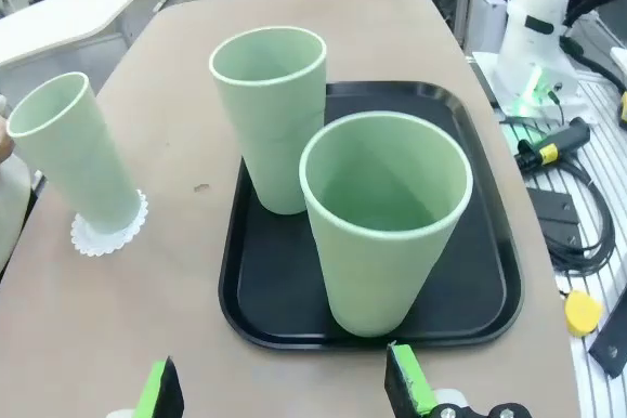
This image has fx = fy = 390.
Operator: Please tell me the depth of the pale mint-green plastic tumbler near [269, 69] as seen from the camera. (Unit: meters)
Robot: Approximately 0.318 meters
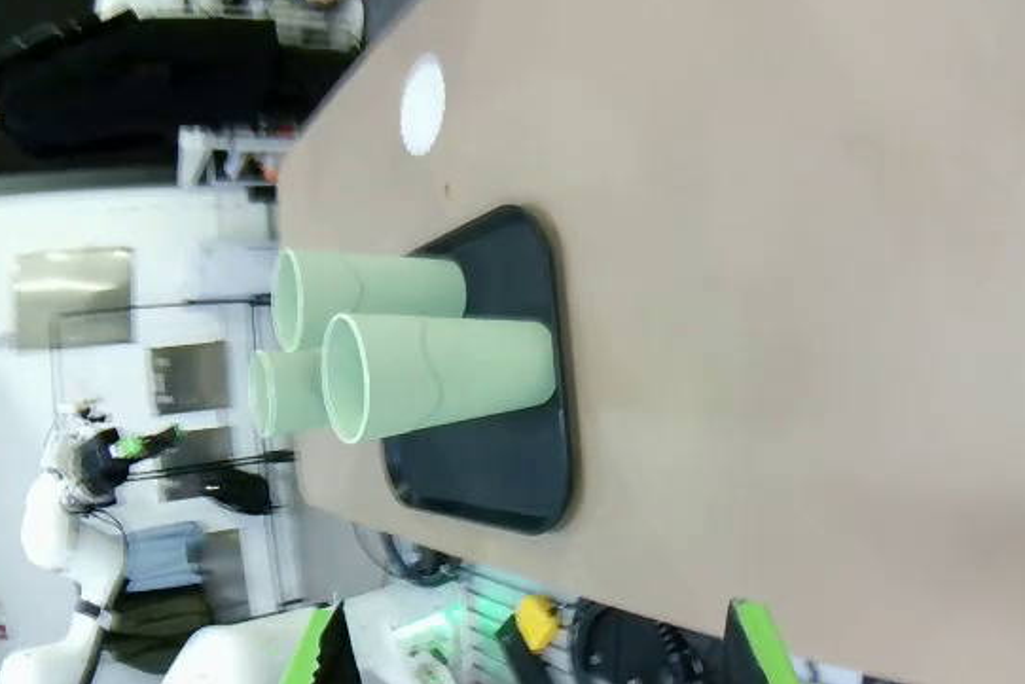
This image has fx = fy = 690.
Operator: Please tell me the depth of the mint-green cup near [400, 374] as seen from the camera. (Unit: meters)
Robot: Approximately 0.426 meters
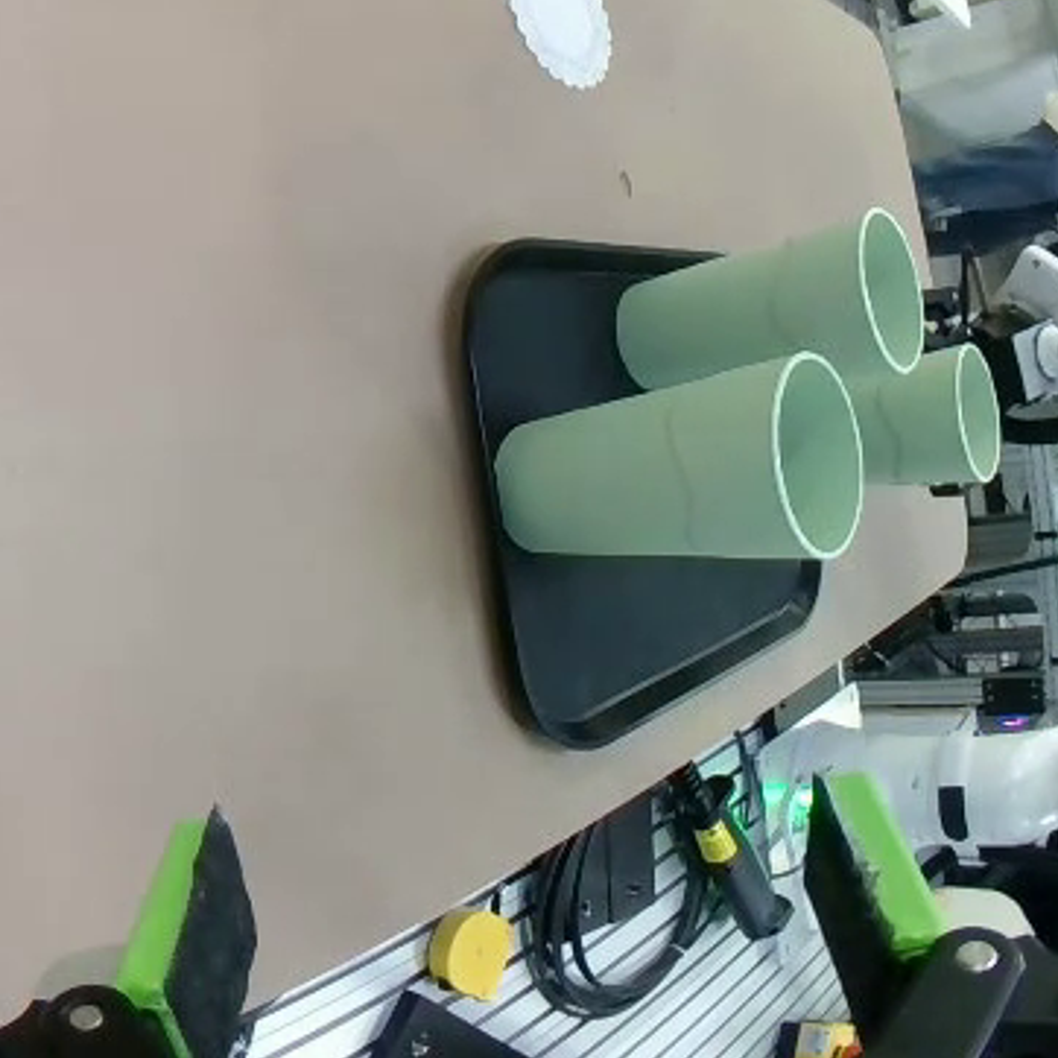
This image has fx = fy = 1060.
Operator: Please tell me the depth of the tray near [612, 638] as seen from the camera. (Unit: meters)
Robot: Approximately 0.568 meters
